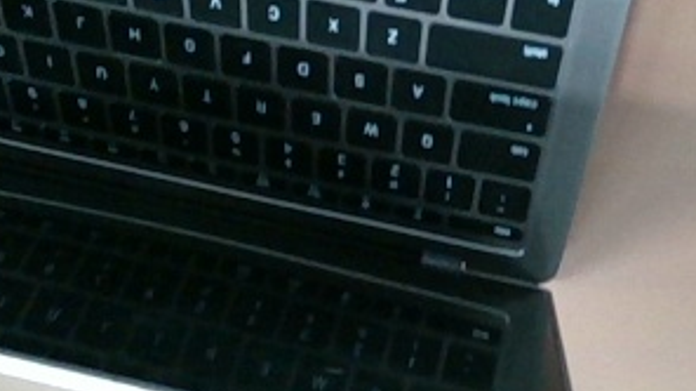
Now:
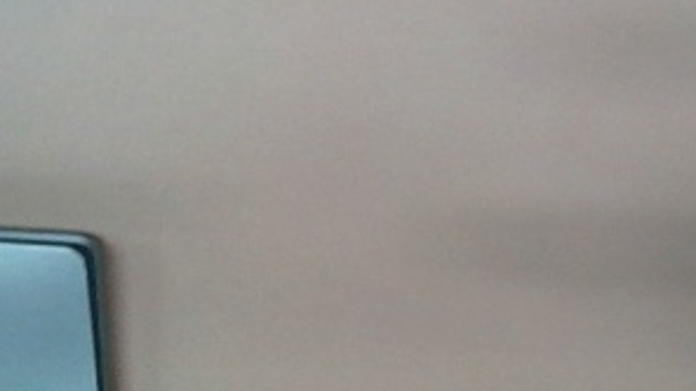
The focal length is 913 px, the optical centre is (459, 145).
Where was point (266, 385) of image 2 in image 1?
out of view
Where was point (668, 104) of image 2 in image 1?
out of view
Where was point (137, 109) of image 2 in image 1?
out of view
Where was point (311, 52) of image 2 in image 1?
out of view
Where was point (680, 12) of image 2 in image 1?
out of view
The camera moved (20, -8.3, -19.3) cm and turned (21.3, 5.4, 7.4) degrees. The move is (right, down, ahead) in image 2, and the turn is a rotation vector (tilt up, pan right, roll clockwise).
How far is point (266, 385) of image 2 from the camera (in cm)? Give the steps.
In image 1: out of view, so can't triangulate
Depth ≈ 45.3 cm
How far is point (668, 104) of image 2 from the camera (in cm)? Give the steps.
In image 1: out of view, so can't triangulate
Depth ≈ 40.9 cm
